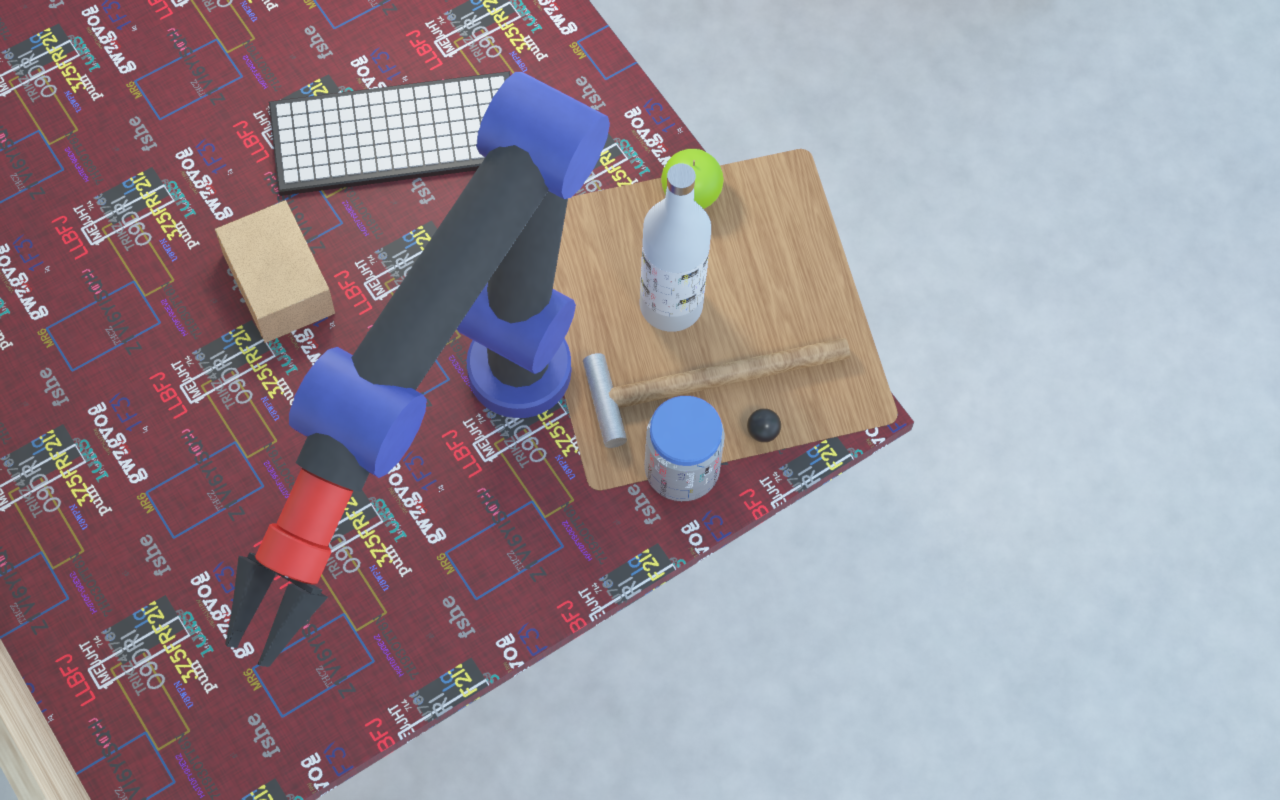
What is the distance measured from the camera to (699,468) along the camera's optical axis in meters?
2.350

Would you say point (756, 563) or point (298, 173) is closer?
point (298, 173)

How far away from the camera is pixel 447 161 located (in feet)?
8.522

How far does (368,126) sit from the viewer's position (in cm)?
261.4

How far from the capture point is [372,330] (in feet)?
6.837

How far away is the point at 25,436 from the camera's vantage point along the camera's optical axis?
2454 mm

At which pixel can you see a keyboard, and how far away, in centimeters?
(380, 133), 261.1 centimeters

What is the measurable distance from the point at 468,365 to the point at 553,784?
0.898 metres

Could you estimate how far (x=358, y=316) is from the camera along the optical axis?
2.527 m

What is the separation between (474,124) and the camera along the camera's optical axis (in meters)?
2.619

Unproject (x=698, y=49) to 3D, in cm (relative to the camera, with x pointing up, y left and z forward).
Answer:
(60.3, -10.1, 365.6)

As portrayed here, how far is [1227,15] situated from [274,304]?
1.993 meters

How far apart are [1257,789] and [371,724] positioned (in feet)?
4.847

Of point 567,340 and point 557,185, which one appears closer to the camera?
point 557,185

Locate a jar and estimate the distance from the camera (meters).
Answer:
(684, 448), 2.338 meters

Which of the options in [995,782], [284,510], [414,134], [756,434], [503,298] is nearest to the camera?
[284,510]

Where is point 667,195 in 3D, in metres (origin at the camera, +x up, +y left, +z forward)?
(0.221, -0.030, 2.295)

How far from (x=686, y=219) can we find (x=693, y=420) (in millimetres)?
222

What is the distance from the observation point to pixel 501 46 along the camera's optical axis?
2687 mm
